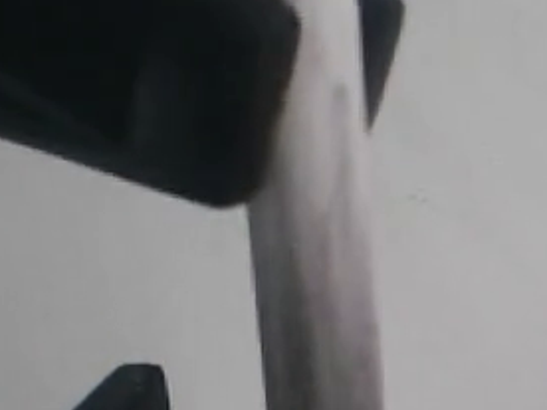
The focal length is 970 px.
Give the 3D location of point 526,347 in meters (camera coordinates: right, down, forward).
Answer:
(0.091, 0.051, 0.348)

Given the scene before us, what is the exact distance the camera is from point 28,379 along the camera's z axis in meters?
0.406

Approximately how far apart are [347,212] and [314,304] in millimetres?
10

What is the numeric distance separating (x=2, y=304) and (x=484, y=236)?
207mm

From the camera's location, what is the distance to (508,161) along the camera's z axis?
396 mm

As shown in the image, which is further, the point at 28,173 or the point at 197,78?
the point at 28,173

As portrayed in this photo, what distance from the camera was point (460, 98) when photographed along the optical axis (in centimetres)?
42.2

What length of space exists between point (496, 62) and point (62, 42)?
0.358m

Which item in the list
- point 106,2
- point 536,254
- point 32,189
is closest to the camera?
point 106,2

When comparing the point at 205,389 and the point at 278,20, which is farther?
the point at 205,389

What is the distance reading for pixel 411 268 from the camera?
1.252ft

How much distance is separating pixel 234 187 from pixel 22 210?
37.8 centimetres

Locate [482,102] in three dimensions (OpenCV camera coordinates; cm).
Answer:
(9.1, -4.5, 41.8)

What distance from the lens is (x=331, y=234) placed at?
0.102 metres

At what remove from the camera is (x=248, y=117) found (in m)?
0.095

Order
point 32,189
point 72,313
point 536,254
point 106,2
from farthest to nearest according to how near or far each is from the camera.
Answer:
point 32,189
point 72,313
point 536,254
point 106,2

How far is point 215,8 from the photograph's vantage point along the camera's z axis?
9.1 cm

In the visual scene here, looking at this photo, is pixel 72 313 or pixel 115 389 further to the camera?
pixel 72 313

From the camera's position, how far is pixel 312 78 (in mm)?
98

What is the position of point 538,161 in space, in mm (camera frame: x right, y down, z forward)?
(108, -18, 392)

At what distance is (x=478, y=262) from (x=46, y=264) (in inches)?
7.44

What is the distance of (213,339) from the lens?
0.390 metres
